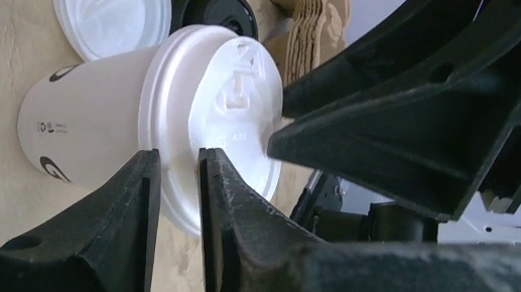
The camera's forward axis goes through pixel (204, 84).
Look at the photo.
[request] Could you work out the 3D offset from the gripper's fingertips to the white-lidded paper cup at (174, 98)? Three numbers please, in centimeters, along the camera axes: x right, y down, z forward.
[reply] (-0.3, -2.0, 1.2)
[request] From the gripper camera's point of view, where exactly is the black lid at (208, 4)? Please answer with x, y, z in centimeters using the axes x right, y down, z forward.
[reply] (0.3, -5.7, 30.8)
